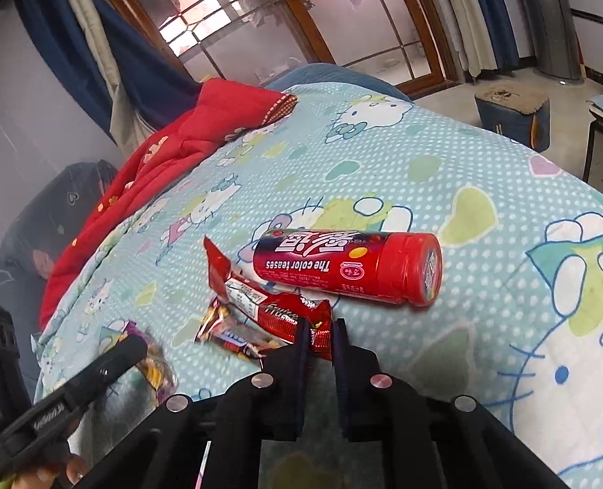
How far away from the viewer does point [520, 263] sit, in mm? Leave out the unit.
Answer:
93
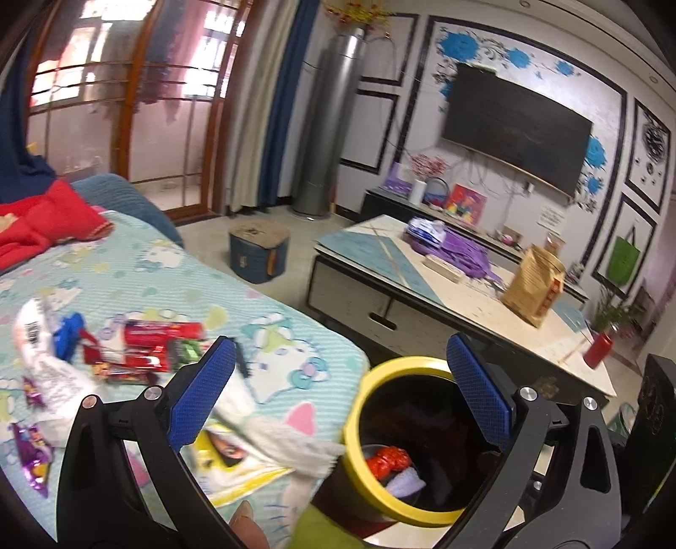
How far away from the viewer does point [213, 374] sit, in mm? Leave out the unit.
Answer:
85
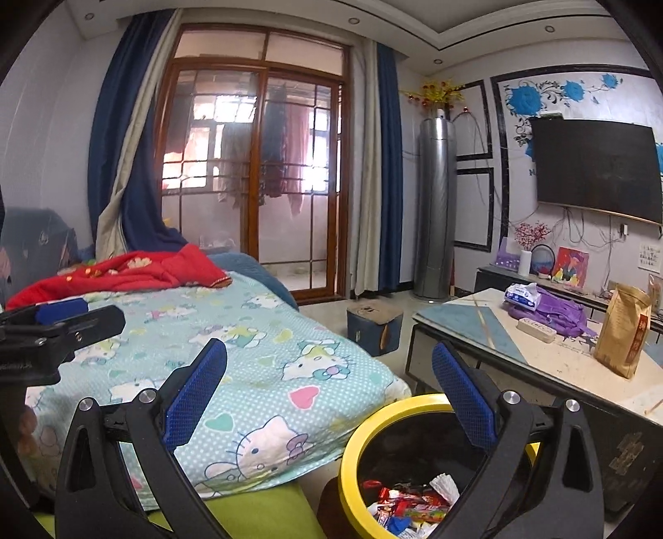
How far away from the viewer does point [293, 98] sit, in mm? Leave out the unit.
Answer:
1914
